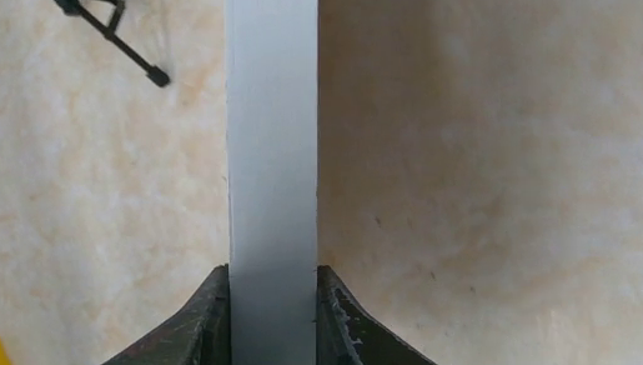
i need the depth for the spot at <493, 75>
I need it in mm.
359 millimetres
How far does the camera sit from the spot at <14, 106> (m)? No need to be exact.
0.68 metres
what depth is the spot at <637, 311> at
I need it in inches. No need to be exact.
13 inches
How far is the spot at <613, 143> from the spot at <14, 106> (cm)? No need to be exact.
67 centimetres
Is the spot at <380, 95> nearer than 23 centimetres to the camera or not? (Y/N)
N
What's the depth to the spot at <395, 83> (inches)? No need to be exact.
16 inches
